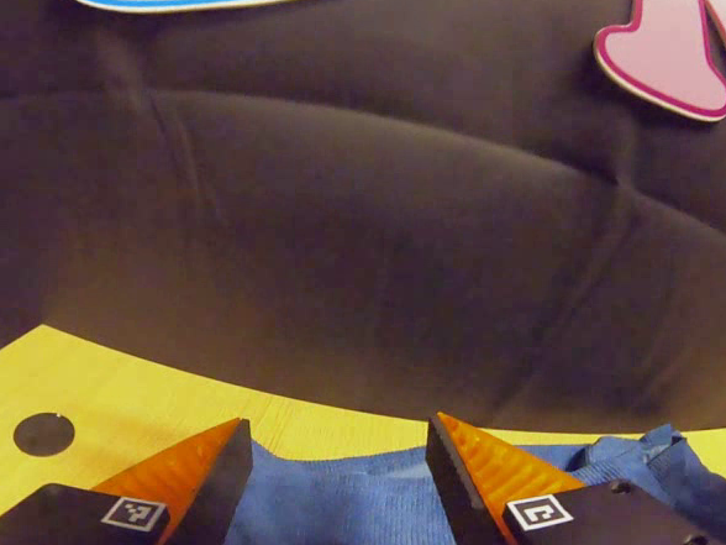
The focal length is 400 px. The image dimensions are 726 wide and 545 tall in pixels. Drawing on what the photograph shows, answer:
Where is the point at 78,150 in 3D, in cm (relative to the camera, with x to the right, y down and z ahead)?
(-21.4, -11.1, 23.1)

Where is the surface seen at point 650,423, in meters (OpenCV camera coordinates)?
(0.275, 0.154, 0.274)

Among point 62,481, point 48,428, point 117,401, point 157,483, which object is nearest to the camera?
point 157,483

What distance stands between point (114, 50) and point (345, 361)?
313mm

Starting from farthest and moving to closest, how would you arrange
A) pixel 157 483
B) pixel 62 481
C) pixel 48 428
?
pixel 48 428, pixel 62 481, pixel 157 483

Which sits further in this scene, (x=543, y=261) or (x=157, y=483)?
(x=543, y=261)

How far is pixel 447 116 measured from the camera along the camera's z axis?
0.666ft

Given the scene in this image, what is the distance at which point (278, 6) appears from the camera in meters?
0.183

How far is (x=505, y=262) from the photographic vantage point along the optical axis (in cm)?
23.5

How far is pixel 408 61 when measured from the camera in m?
0.191

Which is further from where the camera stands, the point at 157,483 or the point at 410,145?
the point at 410,145

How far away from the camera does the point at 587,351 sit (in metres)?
0.260

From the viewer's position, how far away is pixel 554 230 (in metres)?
0.224

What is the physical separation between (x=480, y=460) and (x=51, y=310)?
1.349 feet

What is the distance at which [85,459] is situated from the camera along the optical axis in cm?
19.3

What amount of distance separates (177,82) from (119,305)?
0.213 metres

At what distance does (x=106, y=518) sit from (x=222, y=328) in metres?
0.232

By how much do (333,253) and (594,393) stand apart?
24.5cm

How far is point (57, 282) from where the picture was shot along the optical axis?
291 millimetres

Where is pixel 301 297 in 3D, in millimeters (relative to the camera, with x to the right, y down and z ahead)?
(-41, 19, 263)

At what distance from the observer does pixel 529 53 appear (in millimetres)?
178

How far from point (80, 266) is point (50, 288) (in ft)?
0.221

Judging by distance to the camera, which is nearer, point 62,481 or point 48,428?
point 62,481
